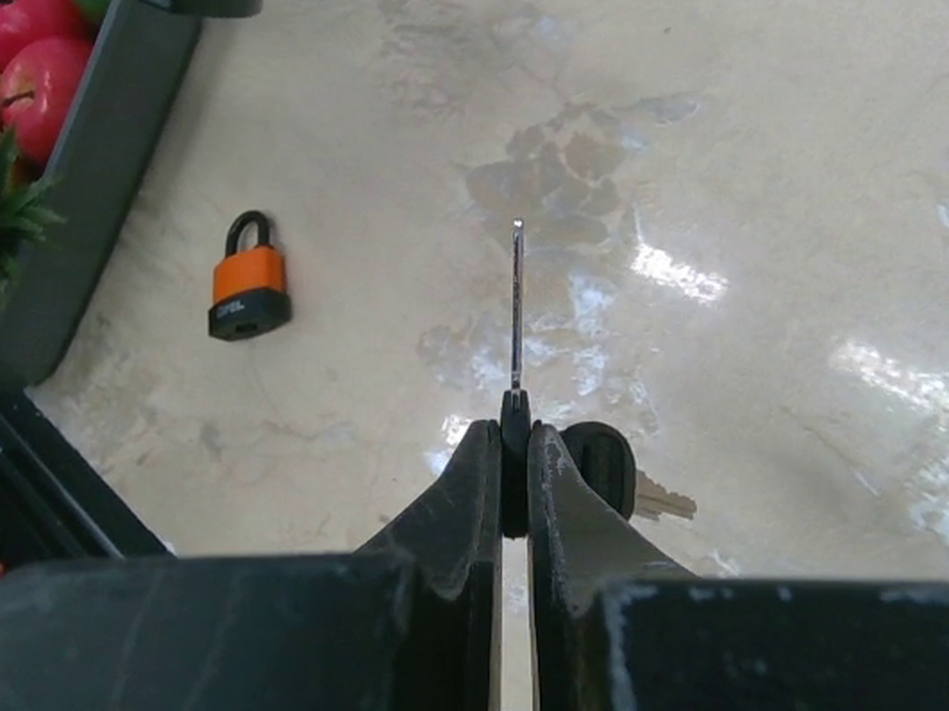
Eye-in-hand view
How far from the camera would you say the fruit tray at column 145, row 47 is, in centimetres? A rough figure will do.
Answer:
around 42 cm
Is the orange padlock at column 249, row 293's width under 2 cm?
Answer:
no
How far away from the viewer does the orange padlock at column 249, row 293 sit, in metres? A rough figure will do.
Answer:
around 0.37 m
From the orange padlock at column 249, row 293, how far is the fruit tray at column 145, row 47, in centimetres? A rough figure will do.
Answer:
around 18 cm
